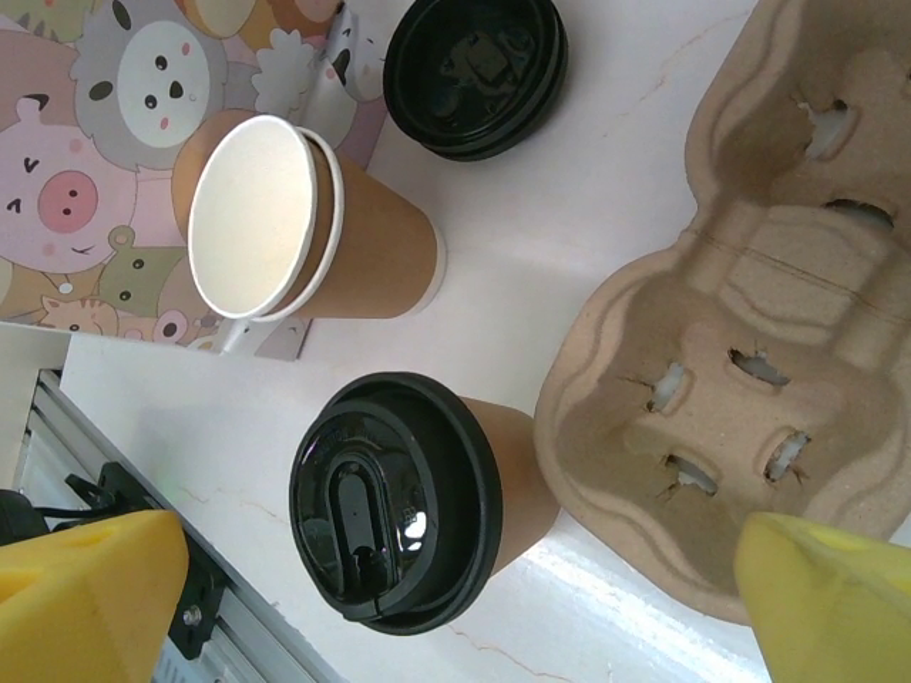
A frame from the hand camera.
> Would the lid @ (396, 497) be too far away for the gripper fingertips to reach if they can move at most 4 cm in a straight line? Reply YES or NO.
YES
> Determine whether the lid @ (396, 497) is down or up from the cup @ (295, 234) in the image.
down
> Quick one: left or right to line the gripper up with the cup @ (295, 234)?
left
